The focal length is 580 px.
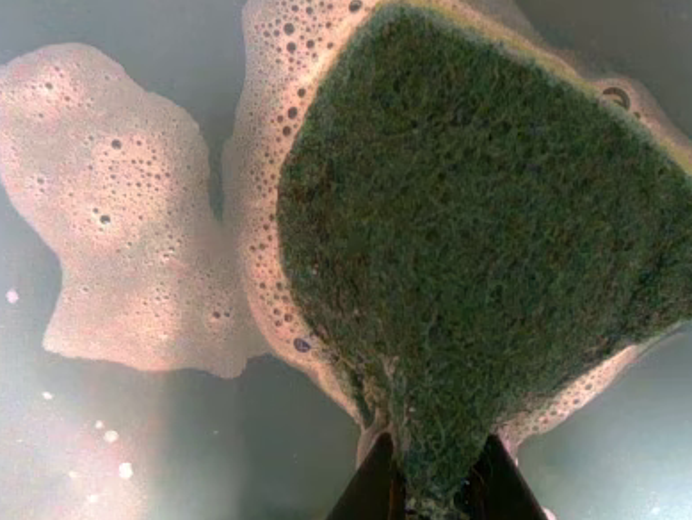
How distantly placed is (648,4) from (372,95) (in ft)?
0.137

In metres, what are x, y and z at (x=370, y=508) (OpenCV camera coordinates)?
(0.003, 0.029, 0.068)

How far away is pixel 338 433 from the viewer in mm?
95

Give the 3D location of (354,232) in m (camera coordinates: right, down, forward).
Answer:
(0.002, -0.004, 0.082)

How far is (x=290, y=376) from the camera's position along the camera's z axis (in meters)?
0.093

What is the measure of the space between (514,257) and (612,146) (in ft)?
0.066

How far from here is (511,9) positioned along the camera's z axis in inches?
3.08

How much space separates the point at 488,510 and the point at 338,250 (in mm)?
39

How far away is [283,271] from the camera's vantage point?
0.290ft

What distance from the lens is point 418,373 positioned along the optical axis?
79 millimetres

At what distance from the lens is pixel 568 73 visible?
7.8 centimetres

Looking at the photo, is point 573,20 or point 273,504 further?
point 273,504

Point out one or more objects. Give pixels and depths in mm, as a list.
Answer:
- green scouring sponge (504, 239): 76 mm

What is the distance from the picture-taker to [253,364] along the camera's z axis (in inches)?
3.66

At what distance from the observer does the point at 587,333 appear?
7.8 centimetres
